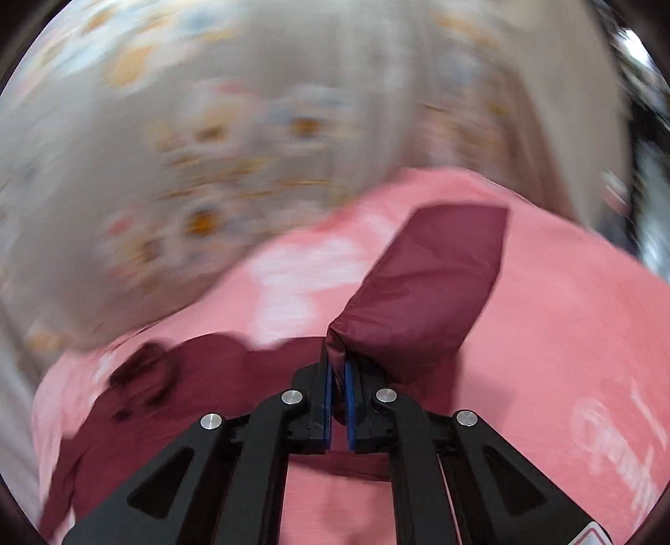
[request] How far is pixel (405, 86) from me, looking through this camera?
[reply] Roughly 0.485 meters
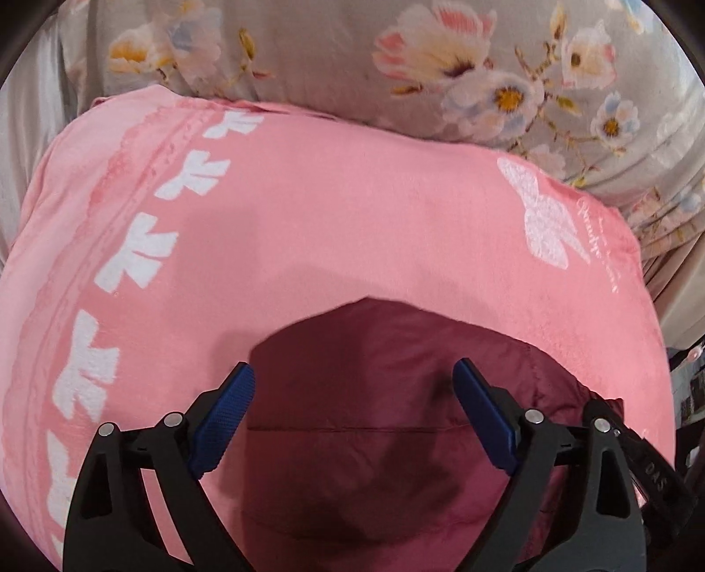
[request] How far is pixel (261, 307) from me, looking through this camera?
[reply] Roughly 0.249 meters
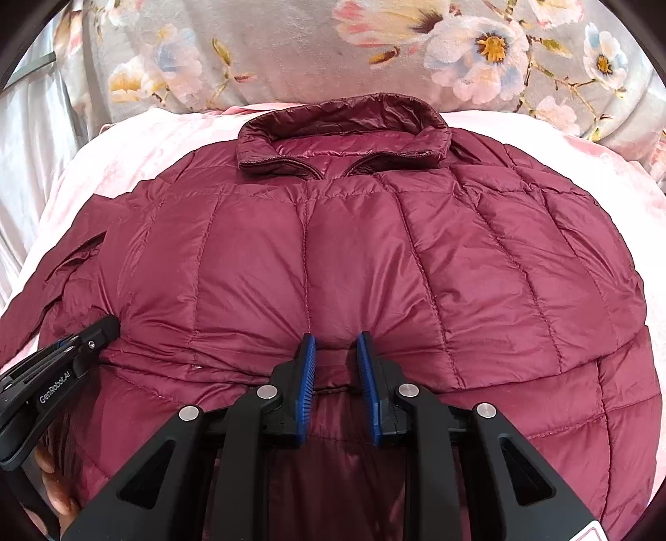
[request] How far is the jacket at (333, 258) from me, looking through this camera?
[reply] Roughly 0.144 meters
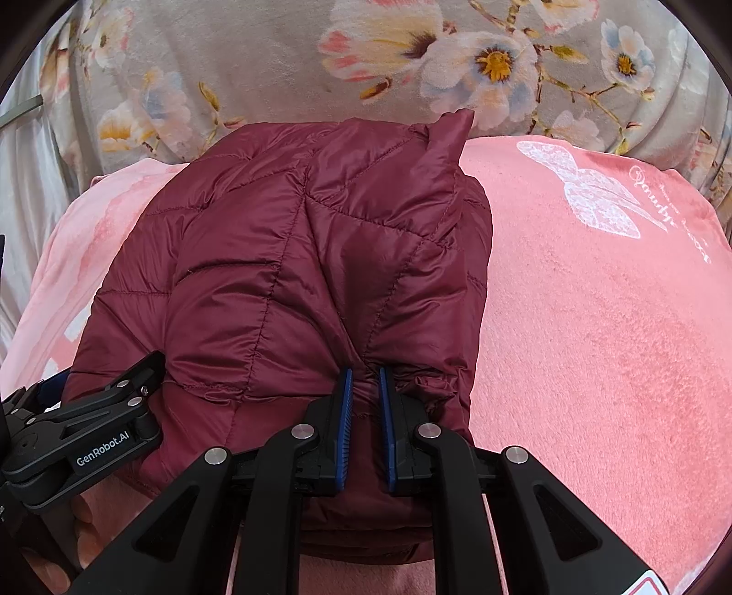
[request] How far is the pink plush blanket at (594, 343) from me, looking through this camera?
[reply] Roughly 0.136 meters
